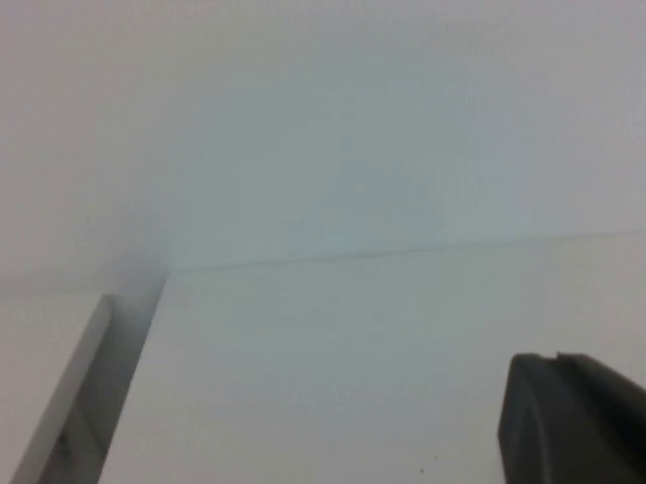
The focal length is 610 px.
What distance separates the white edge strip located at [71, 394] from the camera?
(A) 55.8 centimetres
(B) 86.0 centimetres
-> A
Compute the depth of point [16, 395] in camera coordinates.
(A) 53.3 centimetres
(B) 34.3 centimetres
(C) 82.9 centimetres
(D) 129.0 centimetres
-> A
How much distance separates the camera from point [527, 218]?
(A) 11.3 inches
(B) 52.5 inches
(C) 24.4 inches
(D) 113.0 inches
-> C
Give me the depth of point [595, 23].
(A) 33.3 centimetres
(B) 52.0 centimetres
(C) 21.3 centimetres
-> B
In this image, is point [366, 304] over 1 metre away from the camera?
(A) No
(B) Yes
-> A
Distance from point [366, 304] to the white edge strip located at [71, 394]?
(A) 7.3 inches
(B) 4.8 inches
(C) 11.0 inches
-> C
